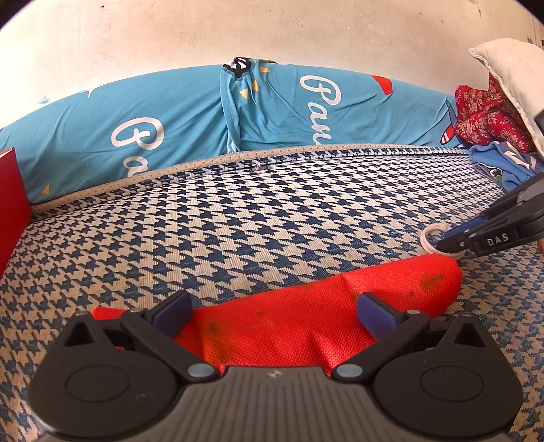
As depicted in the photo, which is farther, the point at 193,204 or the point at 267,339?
the point at 193,204

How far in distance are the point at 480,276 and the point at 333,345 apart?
7.18 inches

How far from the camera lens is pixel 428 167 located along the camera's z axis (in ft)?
1.340

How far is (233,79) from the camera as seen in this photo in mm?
340

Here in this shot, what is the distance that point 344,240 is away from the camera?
0.759ft

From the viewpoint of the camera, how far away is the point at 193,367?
0.060 m

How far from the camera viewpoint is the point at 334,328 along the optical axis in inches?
5.17

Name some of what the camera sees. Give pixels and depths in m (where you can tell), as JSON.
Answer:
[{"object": "red shopping bag", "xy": [408, 282], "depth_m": 0.149}, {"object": "white pillow", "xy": [510, 75]}, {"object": "cream cord", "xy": [428, 234]}, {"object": "blue garment", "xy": [499, 163]}, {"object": "long blue bolster", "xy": [170, 129], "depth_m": 0.335}, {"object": "houndstooth bed cover", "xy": [272, 221], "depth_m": 0.251}]

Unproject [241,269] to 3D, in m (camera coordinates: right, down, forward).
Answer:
(-0.025, 0.027, 0.198)

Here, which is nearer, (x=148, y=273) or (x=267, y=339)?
(x=267, y=339)

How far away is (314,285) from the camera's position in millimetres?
160

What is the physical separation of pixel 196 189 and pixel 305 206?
0.466 feet

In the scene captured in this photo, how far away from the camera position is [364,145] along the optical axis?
430 mm

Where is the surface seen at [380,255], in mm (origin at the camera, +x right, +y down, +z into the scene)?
(97, 18, 217)

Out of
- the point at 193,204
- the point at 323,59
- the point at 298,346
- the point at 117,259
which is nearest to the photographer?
the point at 298,346

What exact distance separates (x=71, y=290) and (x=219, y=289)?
0.462 ft

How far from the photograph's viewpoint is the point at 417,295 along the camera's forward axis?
5.53 inches

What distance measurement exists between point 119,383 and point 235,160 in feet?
1.141
